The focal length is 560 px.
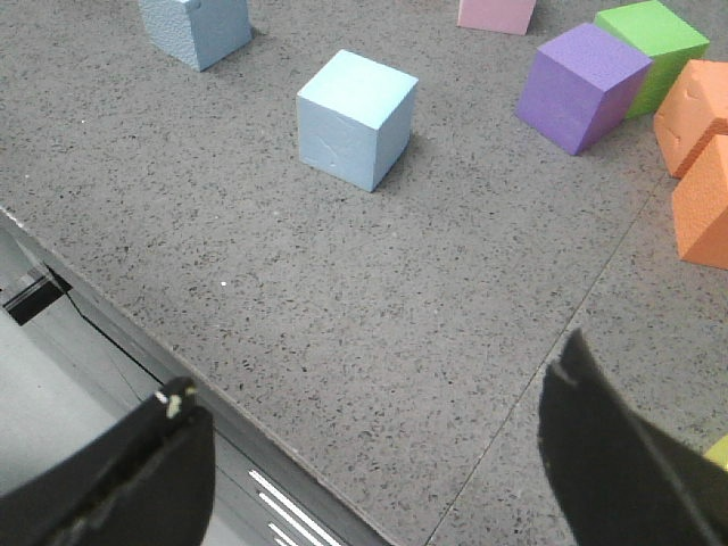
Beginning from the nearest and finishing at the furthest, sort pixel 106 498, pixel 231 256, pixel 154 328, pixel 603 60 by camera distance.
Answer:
1. pixel 106 498
2. pixel 154 328
3. pixel 231 256
4. pixel 603 60

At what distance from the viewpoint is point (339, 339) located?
0.324m

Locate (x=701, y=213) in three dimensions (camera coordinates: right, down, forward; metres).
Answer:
(0.216, -0.030, 0.359)

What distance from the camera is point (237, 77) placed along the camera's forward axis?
45.8 centimetres

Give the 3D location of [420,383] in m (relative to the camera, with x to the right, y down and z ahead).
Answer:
(0.033, 0.069, 0.311)

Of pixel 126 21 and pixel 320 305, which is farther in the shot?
pixel 126 21

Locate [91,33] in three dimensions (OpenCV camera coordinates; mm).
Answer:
(-228, -192, 479)

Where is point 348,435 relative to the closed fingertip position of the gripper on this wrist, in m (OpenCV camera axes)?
(-0.009, 0.059, 0.176)

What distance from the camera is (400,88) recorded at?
368 millimetres

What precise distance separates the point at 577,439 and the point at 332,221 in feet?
0.949

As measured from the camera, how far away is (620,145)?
43.6 cm

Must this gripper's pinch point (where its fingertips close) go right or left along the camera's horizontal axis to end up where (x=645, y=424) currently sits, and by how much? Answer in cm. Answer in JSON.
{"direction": "right", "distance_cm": 4.2}

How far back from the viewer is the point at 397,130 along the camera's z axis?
1.247 ft

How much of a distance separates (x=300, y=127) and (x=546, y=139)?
193mm

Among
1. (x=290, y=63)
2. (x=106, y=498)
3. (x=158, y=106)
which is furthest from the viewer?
(x=290, y=63)

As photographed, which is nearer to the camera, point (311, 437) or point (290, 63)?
point (311, 437)

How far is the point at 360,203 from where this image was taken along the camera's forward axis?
386mm

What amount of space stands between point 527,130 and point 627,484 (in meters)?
0.395

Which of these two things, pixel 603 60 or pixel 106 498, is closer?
pixel 106 498

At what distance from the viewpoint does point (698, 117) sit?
38.9cm

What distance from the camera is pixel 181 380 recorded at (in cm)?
11.0

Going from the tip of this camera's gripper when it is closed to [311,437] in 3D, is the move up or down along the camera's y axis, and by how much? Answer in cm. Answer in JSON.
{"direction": "down", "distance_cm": 6.0}

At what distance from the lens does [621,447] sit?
0.272 feet

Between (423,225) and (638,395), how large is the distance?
162mm

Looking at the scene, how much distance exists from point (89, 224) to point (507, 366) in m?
0.274

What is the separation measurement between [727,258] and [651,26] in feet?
0.614

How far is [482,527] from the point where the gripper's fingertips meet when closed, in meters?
0.189
